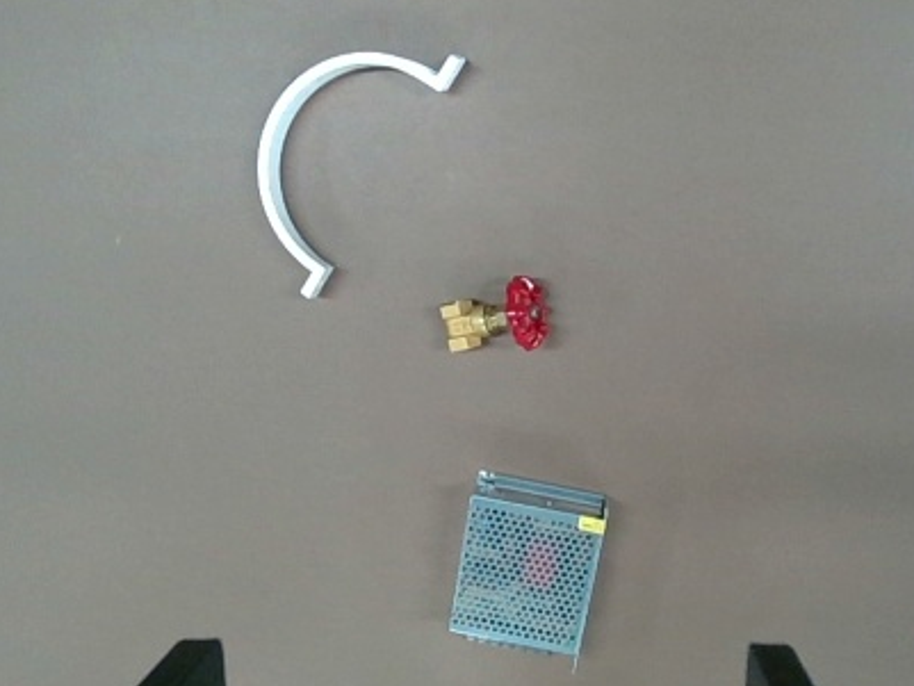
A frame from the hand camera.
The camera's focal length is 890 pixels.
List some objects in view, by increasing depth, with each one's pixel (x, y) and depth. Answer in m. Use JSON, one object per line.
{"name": "white curved plastic handle", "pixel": [276, 126], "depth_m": 0.614}
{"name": "brass valve", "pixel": [470, 324], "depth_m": 0.625}
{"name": "metal mesh box", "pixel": [527, 568], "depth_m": 0.642}

